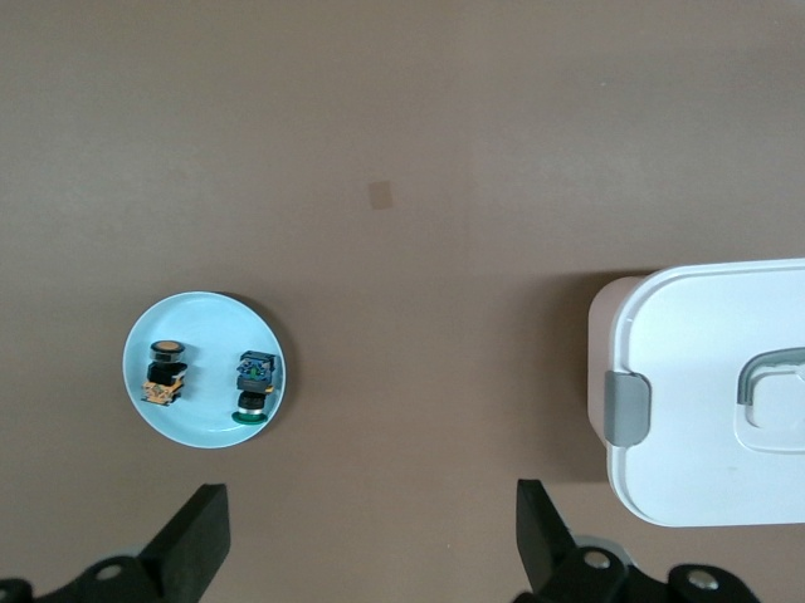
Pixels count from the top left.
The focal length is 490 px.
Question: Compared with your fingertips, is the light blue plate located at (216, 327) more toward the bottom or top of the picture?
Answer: The light blue plate located at (216, 327) is closer to the top edge than the fingertips.

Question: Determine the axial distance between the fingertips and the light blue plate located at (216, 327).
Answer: It's 39.4 centimetres.

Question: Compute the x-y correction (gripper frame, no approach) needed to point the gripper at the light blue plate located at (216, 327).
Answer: 20.8 centimetres to the left and 0.4 centimetres up to line up with the light blue plate located at (216, 327).

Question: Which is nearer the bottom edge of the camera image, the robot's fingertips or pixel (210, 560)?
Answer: Pixel (210, 560) is closer to the bottom edge than the robot's fingertips.

